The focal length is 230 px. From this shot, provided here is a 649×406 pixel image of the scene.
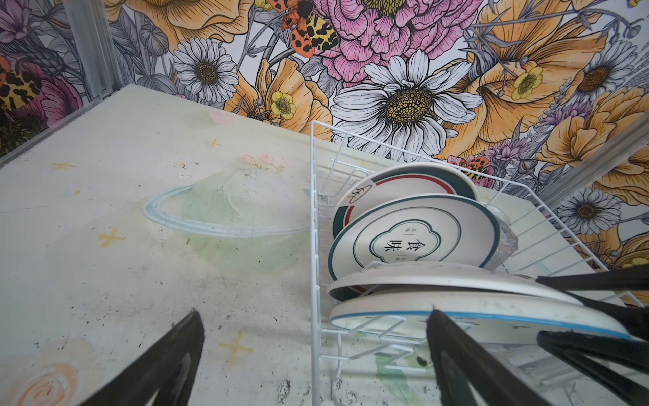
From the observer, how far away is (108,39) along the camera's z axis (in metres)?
0.43

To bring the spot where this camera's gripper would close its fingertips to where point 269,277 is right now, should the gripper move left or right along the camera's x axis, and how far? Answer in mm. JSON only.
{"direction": "left", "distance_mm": 58}

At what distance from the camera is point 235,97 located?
20.33 inches

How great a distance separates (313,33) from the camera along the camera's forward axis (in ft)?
1.44

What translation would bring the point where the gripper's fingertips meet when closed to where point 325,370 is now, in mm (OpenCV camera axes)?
(10, 121, 144)

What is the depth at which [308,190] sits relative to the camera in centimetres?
42.0

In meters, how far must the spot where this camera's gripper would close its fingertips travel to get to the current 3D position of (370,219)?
0.15

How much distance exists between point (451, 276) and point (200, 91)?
0.56 meters

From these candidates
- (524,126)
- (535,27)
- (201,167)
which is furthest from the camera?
(524,126)

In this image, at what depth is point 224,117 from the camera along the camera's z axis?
495mm

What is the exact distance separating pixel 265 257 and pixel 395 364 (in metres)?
0.20

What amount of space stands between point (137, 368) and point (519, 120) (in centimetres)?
77.0

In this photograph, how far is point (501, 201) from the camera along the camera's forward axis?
2.102ft

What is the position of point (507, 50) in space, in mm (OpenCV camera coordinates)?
(389, -274, 461)

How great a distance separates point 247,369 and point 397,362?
171 millimetres

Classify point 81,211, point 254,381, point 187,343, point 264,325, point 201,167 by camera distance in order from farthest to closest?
point 201,167, point 81,211, point 264,325, point 254,381, point 187,343

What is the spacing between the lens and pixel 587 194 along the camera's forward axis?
0.64 metres

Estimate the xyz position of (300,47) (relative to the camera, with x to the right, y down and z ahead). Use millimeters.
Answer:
(-32, -275, 454)

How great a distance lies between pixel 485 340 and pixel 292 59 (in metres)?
0.51

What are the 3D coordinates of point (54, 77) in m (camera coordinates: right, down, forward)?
(-0.438, -0.183, 0.379)

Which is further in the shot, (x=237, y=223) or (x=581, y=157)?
(x=581, y=157)

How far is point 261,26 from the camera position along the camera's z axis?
43.1 centimetres

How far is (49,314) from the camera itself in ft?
0.66

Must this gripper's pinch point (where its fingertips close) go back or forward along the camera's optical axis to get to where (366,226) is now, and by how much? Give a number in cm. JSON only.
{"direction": "forward", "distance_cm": 14.4}

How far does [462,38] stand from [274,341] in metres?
0.58

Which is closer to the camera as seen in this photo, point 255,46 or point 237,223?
point 237,223

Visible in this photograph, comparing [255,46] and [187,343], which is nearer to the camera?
[187,343]
